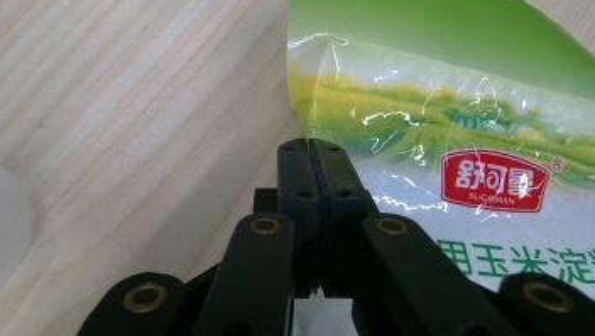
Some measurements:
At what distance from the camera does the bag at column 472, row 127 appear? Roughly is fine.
Around 133 mm.

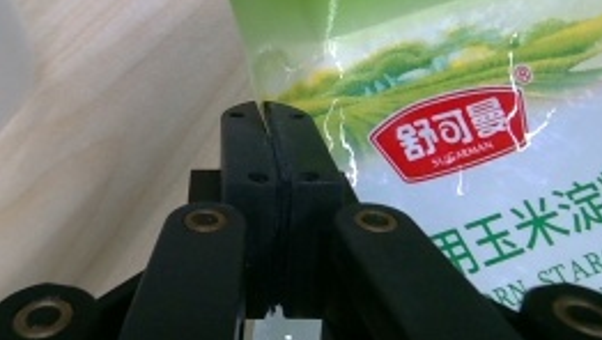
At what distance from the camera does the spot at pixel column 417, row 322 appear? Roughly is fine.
Around 60 mm.

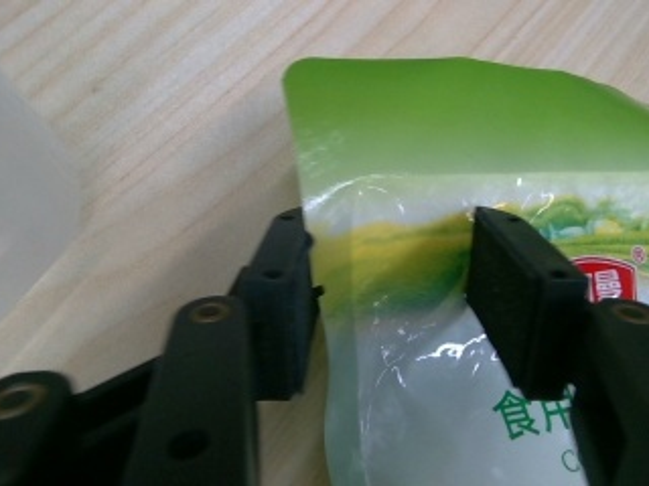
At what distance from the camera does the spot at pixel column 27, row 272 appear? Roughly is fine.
Around 111 mm.

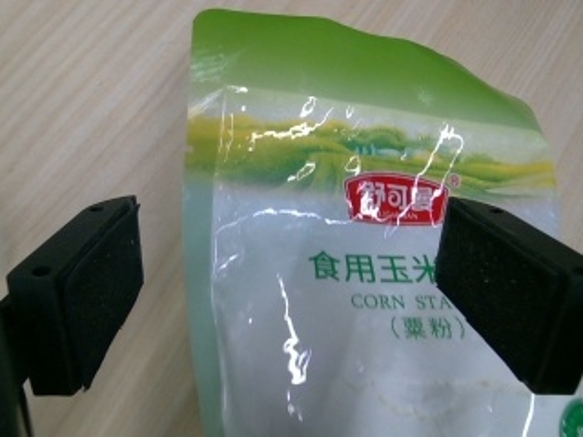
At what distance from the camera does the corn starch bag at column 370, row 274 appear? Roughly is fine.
Around 138 mm.

